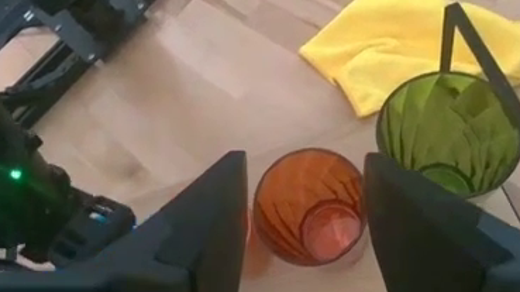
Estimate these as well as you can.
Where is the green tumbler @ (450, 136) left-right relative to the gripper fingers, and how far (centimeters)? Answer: Best guess: 12.6 cm to the right.
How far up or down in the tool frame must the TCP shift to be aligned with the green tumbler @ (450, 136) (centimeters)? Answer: You'd move 9.7 cm down.
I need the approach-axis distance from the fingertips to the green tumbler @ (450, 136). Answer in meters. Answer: Something like 0.225 m.
